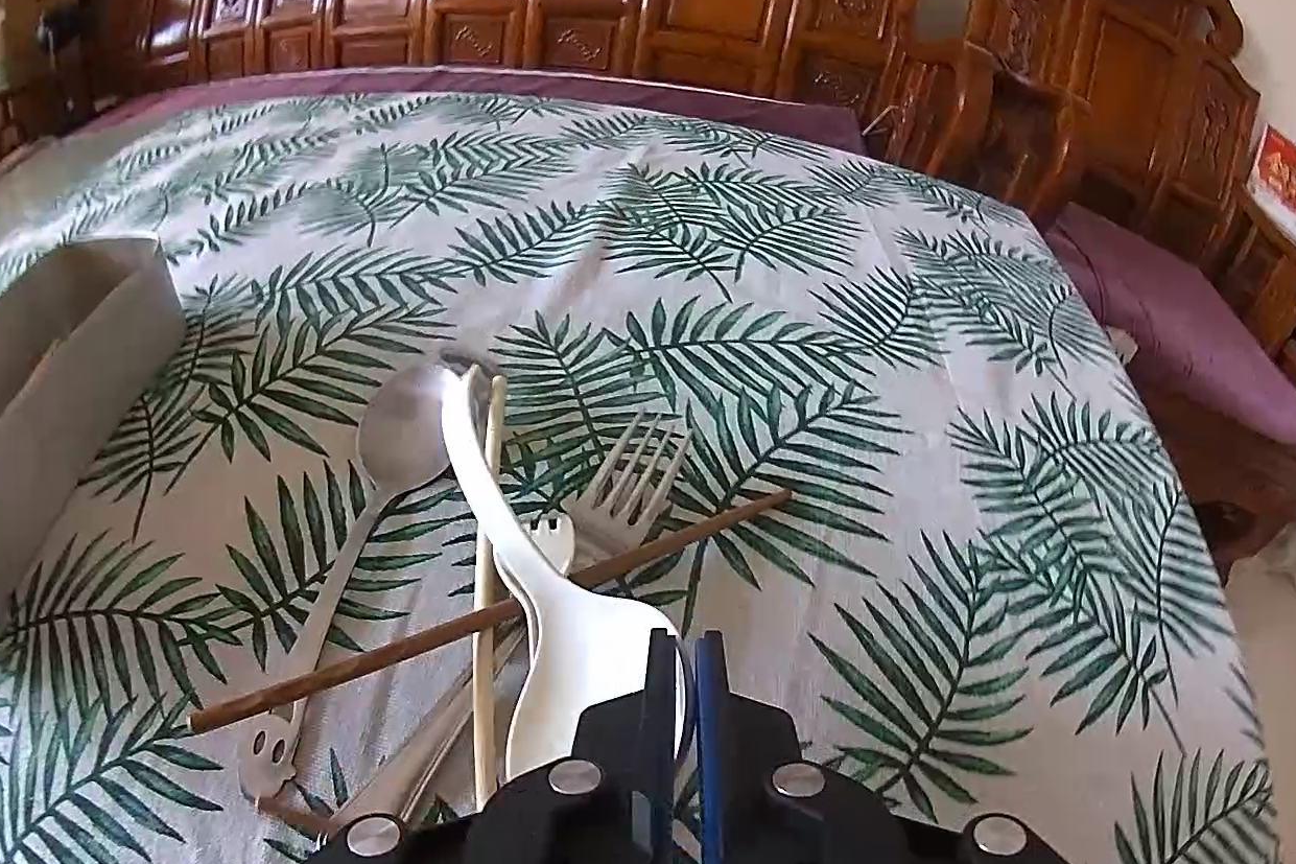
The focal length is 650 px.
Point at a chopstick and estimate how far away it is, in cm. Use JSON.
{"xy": [476, 620], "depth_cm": 17.1}
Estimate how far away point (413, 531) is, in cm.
20.1
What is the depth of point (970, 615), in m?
0.212
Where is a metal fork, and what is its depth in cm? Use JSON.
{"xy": [621, 501], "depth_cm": 22.2}
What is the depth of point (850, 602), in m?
0.209
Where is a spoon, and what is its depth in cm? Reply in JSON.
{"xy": [401, 450], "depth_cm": 22.1}
